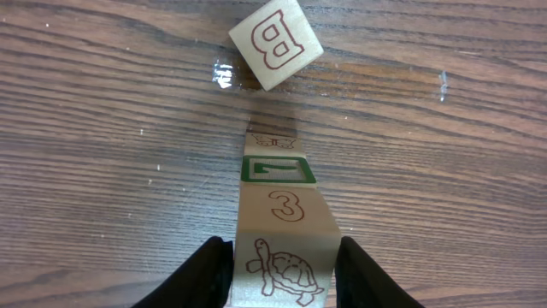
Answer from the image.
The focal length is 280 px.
Can you tell how far the point at (x=218, y=219) is from the camera (centimetres)? Number only.
17.7

what is distance of the point at (x=258, y=67) to the camera
Answer in centimetres. Number only.
11.8

How far from the camera would you say the point at (x=301, y=94) is (centimetres)? Number only.
15.4

Let me know the depth of the point at (x=108, y=163). Answer in centimetres. Number only.
16.0

the depth at the point at (x=497, y=217) (centimetres)? Number only.
19.3

Determine whether the point at (x=283, y=40) is located at a distance greater than 5 centimeters from the camera.
Yep

